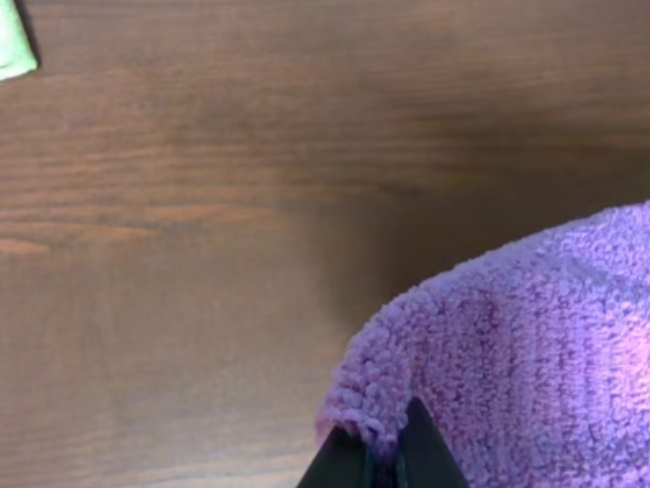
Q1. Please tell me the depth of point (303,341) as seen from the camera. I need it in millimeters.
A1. 376 millimeters

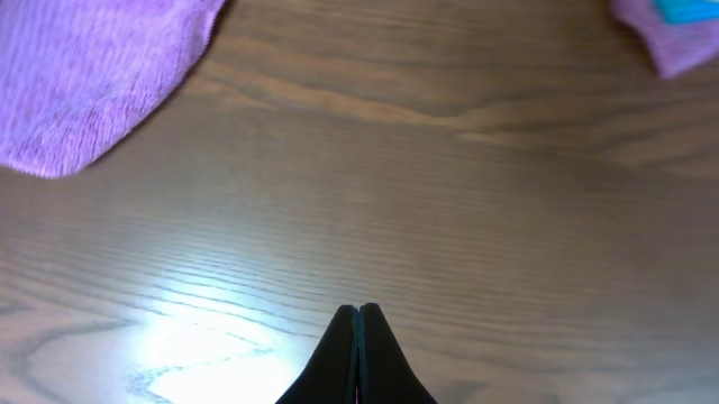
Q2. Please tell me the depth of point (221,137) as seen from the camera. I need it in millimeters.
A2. 278 millimeters

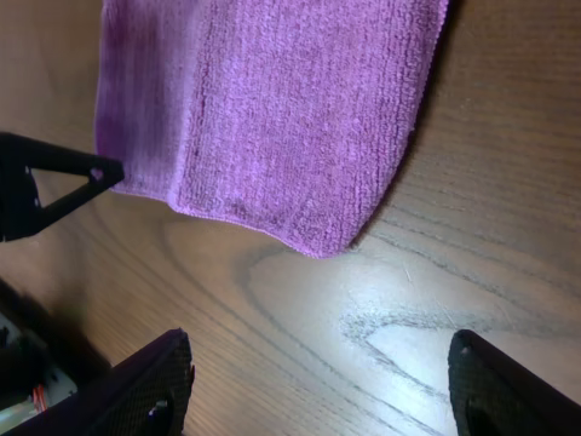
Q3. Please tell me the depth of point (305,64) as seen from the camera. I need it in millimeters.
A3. 236 millimeters

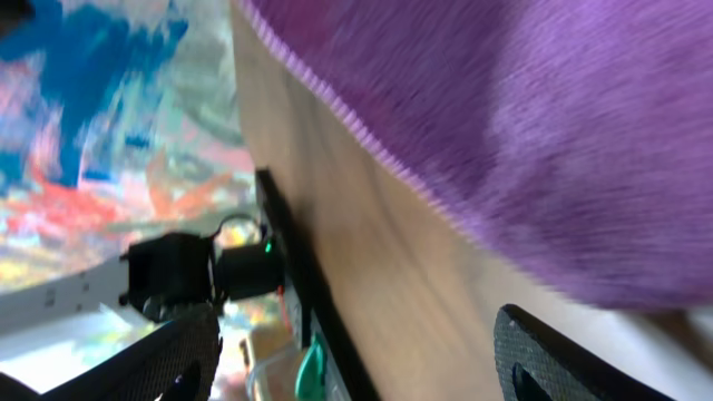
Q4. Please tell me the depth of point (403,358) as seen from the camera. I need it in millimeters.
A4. 212 millimeters

